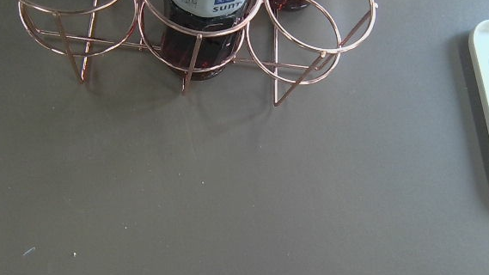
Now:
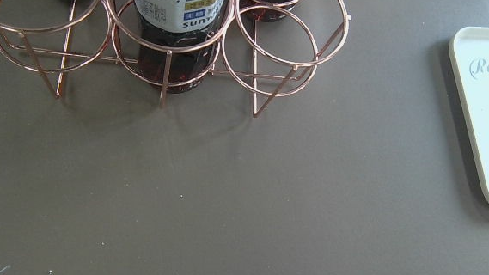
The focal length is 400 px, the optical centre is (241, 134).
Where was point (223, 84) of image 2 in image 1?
[244, 73]
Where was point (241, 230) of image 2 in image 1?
[261, 217]
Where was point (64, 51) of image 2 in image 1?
[89, 37]
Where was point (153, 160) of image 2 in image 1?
[175, 146]
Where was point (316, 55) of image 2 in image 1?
[339, 44]
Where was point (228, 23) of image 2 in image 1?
[256, 9]
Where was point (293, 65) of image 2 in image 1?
[320, 52]
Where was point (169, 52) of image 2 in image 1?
[199, 36]
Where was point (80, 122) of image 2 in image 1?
[104, 107]
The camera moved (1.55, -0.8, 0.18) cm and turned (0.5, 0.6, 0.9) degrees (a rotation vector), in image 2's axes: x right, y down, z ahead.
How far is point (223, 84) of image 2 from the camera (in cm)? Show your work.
Same point in image 1: (244, 73)
Lens distortion: small
Without the rotation = (244, 73) rotated by (-0.5, -0.6, -0.9) degrees = (239, 77)
Disparity in x = 239 - 223 = 16 px
Pixels from centre = 239 - 241 = -2 px
Depth = (focal length * move right - pixels from centre * move ahead) / disparity = (400 * 1.55 - (-2) * 0.18) / 16 = (620 - (-0.36)) / 16 = 620.36 / 16 = 38.8 cm
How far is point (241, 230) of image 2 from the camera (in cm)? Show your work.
Same point in image 1: (261, 217)
Lens distortion: small
Without the rotation = (261, 217) rotated by (-0.5, -0.6, -0.9) degrees = (258, 220)
Disparity in x = 258 - 241 = 17 px
Pixels from centre = 258 - 241 = 17 px
Depth = (focal length * move right - pixels from centre * move ahead) / disparity = (400 * 1.55 - 17 * 0.18) / 17 = (620 - 3.06) / 17 = 616.94 / 17 = 36.3 cm
